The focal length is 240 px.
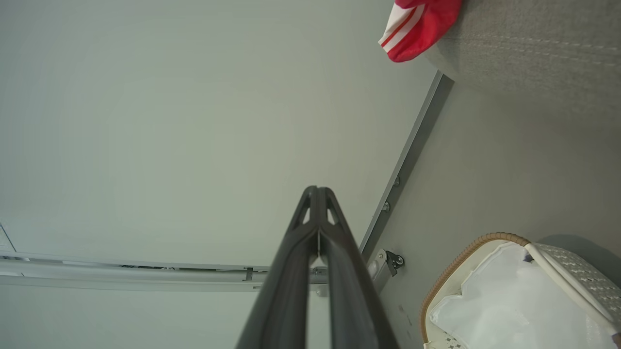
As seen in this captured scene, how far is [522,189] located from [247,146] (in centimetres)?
63.2

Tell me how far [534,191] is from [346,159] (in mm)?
431

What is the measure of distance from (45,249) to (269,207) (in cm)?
72.0

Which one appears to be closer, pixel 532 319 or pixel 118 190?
pixel 532 319

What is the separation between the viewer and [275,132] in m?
0.65

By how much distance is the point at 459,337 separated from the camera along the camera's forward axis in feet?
1.47

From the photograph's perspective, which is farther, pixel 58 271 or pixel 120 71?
pixel 58 271

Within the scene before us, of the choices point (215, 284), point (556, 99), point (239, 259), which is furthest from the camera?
point (239, 259)

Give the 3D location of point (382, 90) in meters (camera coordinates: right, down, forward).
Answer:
(0.191, -0.221, 0.624)

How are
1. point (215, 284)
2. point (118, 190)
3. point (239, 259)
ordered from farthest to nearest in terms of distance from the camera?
1. point (239, 259)
2. point (215, 284)
3. point (118, 190)

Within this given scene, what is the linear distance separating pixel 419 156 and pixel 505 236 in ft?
1.54

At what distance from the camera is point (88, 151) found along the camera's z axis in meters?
0.59

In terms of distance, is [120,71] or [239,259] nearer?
[120,71]

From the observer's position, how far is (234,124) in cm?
62.0

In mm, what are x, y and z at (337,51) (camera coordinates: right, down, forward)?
(66, -293, 564)

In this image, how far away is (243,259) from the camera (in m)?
0.87

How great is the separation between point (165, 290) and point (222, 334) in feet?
0.79

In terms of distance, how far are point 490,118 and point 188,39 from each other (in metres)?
0.70

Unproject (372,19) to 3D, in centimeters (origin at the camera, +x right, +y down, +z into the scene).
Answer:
(14.3, -35.5, 53.7)

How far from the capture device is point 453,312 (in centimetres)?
44.6

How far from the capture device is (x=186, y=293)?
0.73 metres

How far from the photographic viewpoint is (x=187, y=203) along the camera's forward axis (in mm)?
716

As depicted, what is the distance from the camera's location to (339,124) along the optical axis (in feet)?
2.17
